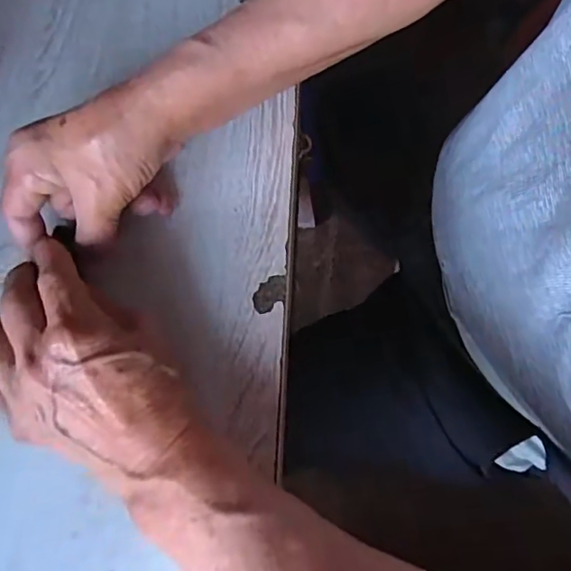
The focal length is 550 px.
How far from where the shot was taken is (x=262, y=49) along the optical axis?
30.0 centimetres

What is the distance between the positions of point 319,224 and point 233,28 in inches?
33.95

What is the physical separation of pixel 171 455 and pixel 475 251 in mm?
236

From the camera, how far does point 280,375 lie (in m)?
0.348

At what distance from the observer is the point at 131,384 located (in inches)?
11.82

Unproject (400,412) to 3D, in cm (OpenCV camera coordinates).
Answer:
(11.3, 11.8, 54.5)

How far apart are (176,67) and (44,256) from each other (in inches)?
5.32

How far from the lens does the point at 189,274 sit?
0.370 metres

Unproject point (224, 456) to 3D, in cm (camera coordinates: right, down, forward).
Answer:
(-3.1, 8.6, 30.2)

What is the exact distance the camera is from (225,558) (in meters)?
0.281

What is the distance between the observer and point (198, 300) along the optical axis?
14.36 inches

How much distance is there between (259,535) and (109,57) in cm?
34.1

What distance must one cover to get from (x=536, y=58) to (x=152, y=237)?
0.268 meters

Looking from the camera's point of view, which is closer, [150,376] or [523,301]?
[150,376]

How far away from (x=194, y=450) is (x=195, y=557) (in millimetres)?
48

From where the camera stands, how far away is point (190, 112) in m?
0.311

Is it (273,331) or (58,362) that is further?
(273,331)

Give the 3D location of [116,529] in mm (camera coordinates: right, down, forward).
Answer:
(-96, 136, 343)

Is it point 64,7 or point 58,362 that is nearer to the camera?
point 58,362

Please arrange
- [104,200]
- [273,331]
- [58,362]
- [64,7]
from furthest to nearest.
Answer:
[64,7]
[273,331]
[104,200]
[58,362]

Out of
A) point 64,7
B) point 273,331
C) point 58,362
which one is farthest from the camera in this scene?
point 64,7

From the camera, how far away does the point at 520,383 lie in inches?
14.80

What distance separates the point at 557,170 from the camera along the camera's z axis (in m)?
0.298
